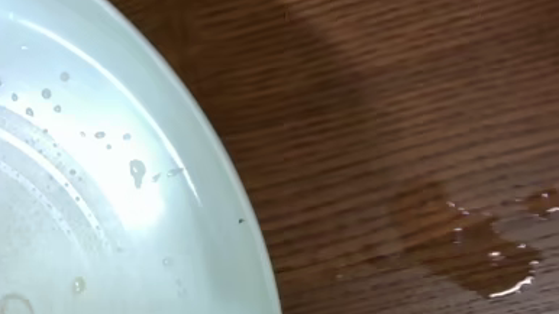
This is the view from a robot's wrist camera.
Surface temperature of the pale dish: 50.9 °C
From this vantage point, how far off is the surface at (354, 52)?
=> 12.6 cm or so.
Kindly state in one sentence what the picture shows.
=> The picture shows part of a pale, wet round dish on a dark wood-grain surface with some spilled liquid nearby.
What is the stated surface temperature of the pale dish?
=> The stated surface temperature of the pale dish is 50.9 °C.
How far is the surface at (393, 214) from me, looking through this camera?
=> It's about 12.9 cm away.
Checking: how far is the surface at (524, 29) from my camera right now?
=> Roughly 12.6 cm.
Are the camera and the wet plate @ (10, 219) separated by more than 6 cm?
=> yes
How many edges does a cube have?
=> Twelve edges
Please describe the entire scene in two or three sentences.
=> A pale, glossy round dish with scattered water droplets occupies the left side of the view, and bright light reflects from its surface. It rests on a dark brown surface with a visible wood grain. A small puddle of clear liquid lies on the wood toward the lower right.
